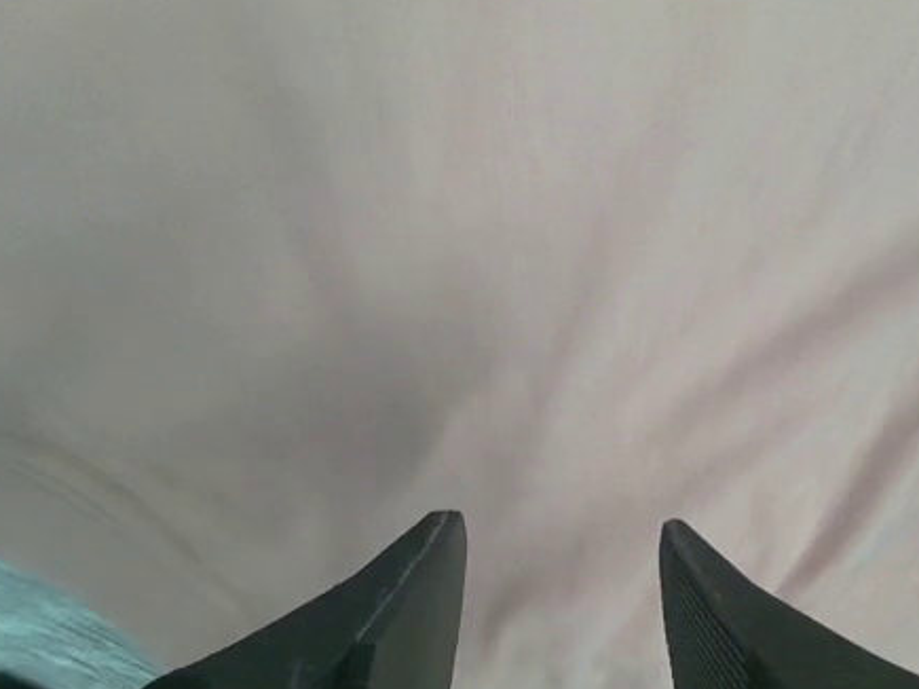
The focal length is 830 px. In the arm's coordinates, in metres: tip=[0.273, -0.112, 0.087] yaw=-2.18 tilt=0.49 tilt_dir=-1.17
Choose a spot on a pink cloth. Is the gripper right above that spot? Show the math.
Pink cloth: at (824, 239)
Going straight down, the gripper lands at: (482, 385)
Gap right in the image ~ 0.091 m
Gap up in the image ~ 0.033 m
Image right, in the arm's axes = (cos(yaw), sin(yaw)) = (cos(-2.18), sin(-2.18)) = (-0.572, -0.820)
Image up, in the arm's axes = (-sin(yaw), cos(yaw)) = (0.820, -0.572)
Move = gap right * image right + gap up * image up = 0.091 * (-0.572, -0.820) + 0.033 * (0.820, -0.572) = (-0.025, -0.093) m
Target = tip + move = (0.273, -0.112) + (-0.025, -0.093) = (0.248, -0.205) m
Distance to move = sqrt((-0.025)**2 + (-0.093)**2) = 0.096 m
Lined up (within 0.02 m)? 0.096 >= 0.02, so no
